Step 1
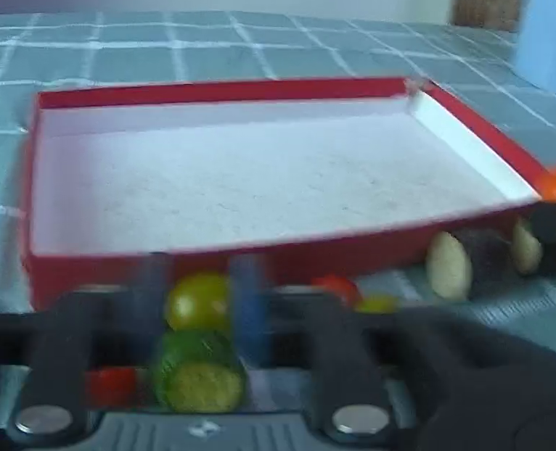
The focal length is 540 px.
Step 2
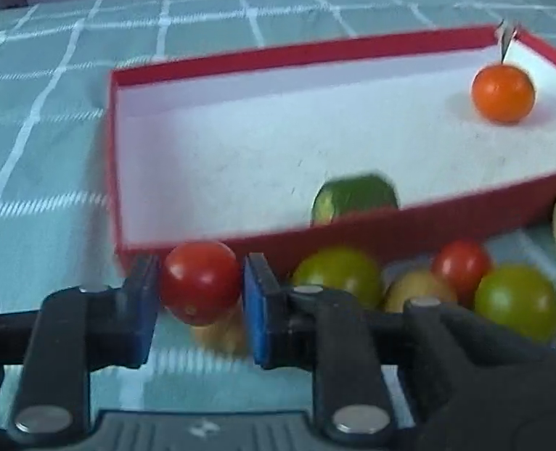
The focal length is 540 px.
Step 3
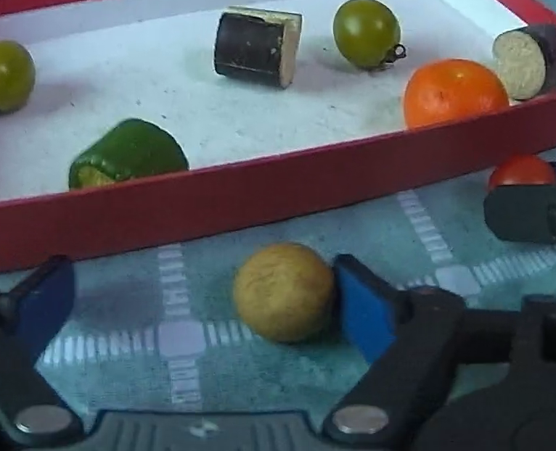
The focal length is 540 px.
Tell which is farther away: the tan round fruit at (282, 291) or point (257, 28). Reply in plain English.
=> Point (257, 28) is further.
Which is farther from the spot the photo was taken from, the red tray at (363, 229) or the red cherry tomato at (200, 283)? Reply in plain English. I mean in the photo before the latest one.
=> The red tray is farther.
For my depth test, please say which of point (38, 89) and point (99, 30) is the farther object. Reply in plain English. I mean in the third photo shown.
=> Point (99, 30) is further away.
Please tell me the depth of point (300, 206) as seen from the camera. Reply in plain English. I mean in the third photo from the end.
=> About 13.4 inches from the camera.
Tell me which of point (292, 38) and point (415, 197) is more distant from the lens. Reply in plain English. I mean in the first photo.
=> It would be point (292, 38).
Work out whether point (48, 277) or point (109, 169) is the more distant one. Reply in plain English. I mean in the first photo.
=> I'd go with point (109, 169).
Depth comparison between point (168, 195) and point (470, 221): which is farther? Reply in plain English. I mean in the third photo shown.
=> Point (470, 221) lies farther out.
